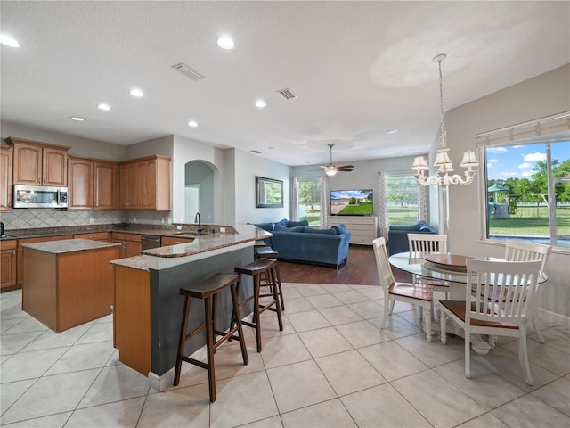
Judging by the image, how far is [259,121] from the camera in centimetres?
414

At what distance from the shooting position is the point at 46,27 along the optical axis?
1.89 meters

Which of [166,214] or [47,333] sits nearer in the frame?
[47,333]

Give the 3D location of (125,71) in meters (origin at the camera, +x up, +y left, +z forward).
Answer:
(1.52, 1.71, 2.53)

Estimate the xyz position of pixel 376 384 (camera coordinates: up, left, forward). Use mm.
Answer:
(-1274, -682, 1768)

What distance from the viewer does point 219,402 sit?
1.61 metres

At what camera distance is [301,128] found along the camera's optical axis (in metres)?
4.53

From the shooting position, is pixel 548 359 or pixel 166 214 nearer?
pixel 548 359

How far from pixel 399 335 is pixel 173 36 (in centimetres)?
350

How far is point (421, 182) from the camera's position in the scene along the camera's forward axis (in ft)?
9.76

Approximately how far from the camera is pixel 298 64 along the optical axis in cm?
242

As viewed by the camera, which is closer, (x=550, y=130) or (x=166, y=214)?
(x=550, y=130)

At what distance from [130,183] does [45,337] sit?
11.2 ft

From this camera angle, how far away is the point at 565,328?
2.52 metres

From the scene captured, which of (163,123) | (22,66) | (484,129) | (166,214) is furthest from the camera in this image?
(166,214)

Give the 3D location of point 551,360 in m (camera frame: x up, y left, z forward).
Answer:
(-1.25, -2.27, 2.02)

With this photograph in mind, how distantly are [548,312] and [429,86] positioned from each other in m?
2.97

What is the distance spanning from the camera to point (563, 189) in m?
2.81

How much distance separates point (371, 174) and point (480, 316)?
258 inches

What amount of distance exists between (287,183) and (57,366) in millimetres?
7437

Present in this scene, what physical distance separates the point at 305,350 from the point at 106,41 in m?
3.28

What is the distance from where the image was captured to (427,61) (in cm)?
239

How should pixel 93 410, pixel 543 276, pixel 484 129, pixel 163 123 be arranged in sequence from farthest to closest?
pixel 163 123
pixel 484 129
pixel 543 276
pixel 93 410
